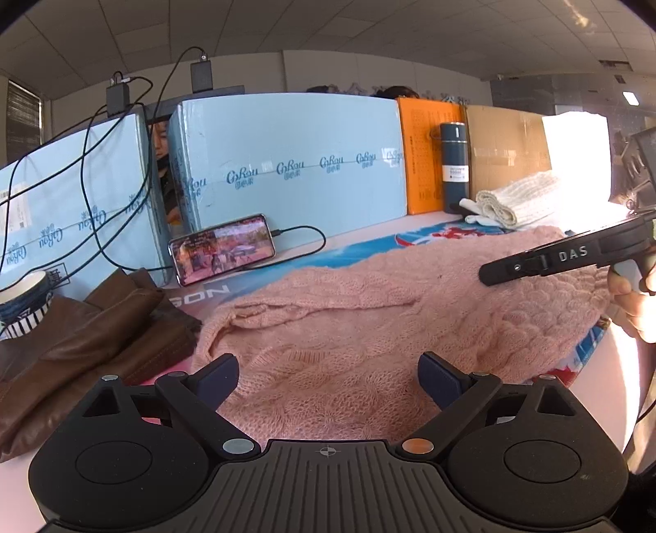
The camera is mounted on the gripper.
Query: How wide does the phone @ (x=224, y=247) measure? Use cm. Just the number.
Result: 7.3
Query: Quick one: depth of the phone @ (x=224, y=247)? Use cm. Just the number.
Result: 43.7
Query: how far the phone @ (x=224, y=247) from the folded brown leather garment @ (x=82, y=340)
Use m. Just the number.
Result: 0.277
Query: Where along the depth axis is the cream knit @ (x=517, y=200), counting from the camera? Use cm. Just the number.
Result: 47.2
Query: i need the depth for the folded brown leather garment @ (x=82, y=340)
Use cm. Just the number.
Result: 18.1
